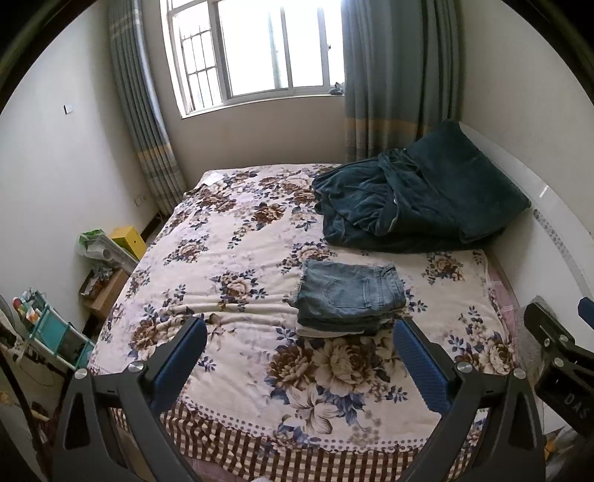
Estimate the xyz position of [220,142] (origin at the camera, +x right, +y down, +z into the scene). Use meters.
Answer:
(-0.597, -0.826, 1.504)

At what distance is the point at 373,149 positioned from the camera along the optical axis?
1.414 m

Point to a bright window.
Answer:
[260, 48]

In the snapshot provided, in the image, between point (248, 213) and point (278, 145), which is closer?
point (248, 213)

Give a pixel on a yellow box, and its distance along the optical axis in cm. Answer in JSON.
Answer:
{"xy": [128, 237], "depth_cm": 129.4}

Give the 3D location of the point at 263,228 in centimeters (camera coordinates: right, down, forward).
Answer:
(-16.1, -10.5, 100.0)

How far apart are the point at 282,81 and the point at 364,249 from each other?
1.342m

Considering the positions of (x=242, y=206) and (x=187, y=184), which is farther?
(x=187, y=184)

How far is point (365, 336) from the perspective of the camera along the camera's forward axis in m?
0.623

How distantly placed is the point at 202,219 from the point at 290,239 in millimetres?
509

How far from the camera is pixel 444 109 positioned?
1.066 m

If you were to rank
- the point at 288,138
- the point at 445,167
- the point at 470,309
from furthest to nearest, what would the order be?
the point at 288,138, the point at 445,167, the point at 470,309

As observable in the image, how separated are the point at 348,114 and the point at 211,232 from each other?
1.113m

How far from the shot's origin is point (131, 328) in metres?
0.662

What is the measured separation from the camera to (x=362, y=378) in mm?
531

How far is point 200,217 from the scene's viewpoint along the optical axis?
111.5 centimetres

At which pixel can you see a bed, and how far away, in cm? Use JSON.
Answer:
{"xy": [238, 260], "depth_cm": 87.3}

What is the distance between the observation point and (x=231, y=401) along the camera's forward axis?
0.498 meters

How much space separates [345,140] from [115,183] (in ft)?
5.902

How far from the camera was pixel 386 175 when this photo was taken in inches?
37.13
